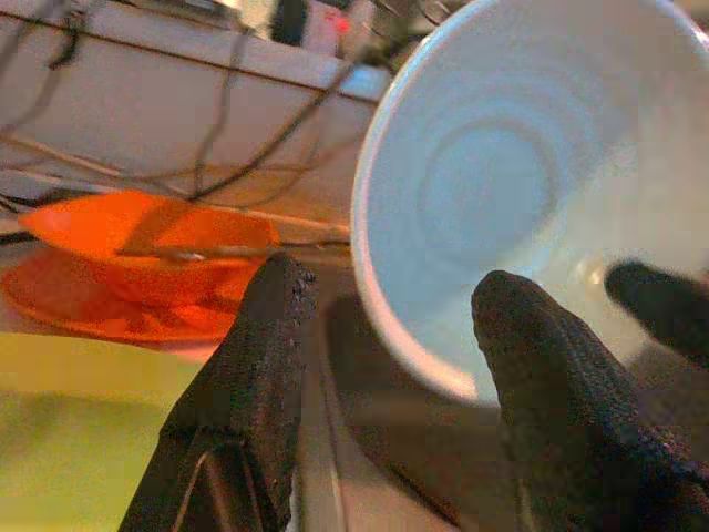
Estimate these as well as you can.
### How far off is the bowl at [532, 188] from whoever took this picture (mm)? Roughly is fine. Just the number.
166

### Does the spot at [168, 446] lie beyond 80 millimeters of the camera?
no

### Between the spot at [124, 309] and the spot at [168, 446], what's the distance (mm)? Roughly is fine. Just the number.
321

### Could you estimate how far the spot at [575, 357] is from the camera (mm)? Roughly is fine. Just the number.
68

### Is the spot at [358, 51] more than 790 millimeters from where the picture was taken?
no

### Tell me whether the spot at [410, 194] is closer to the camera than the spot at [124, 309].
yes

